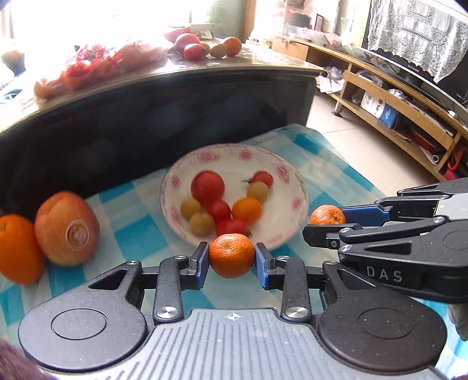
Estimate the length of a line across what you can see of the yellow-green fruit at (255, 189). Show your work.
True size ≈ 2.5 cm
Edge pixels: (248, 186), (267, 194)
Size in the image = √((267 - 248)² + (194 - 186)²) = 21 px
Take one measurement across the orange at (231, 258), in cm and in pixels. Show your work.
True size ≈ 2.9 cm
Edge pixels: (231, 233), (231, 278)
Size in the image = 278 - 233 = 45 px
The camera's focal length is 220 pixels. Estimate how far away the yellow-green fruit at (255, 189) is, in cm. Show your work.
Depth = focal length × true size / size in the image = 220 × 2.5 / 21 = 26.2 cm
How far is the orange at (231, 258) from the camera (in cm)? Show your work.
Depth = focal length × true size / size in the image = 220 × 2.9 / 45 = 14.2 cm
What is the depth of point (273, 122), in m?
0.38
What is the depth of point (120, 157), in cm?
26.8
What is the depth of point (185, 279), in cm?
9.9
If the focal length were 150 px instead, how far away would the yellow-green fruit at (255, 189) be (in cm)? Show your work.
Depth = focal length × true size / size in the image = 150 × 2.5 / 21 = 17.9 cm
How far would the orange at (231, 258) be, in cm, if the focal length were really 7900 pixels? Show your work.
Depth = focal length × true size / size in the image = 7900 × 2.9 / 45 = 509.1 cm
